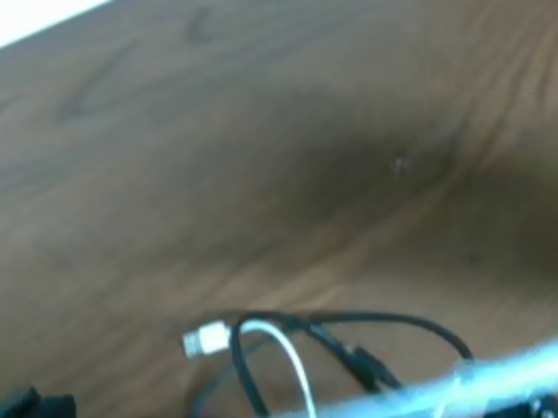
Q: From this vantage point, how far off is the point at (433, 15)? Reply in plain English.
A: Looking through the camera, the point at (433, 15) is about 60.7 cm away.
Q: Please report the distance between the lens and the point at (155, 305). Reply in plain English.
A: The estimated depth of the point at (155, 305) from the camera is 39.3 cm.
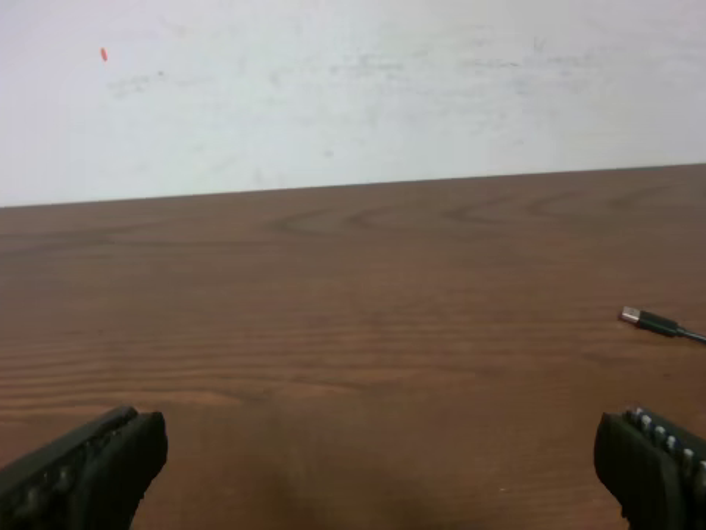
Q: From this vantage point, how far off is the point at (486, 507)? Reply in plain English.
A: Looking through the camera, the point at (486, 507) is about 24.8 cm away.
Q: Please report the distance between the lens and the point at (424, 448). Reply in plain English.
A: The estimated depth of the point at (424, 448) from the camera is 28.1 cm.
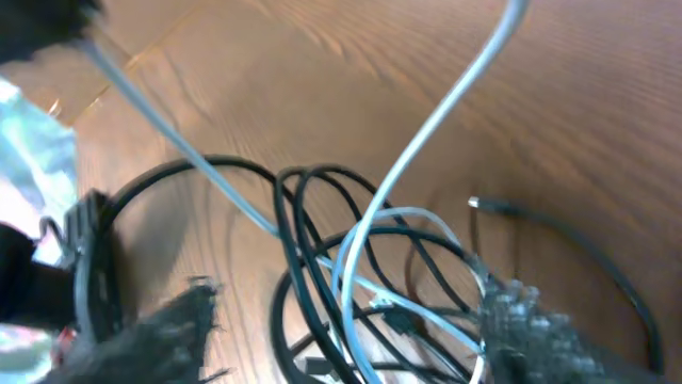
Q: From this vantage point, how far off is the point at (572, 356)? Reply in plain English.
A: Looking through the camera, the point at (572, 356) is about 5.8 cm away.
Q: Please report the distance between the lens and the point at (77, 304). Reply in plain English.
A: The estimated depth of the point at (77, 304) from the camera is 36.8 cm.
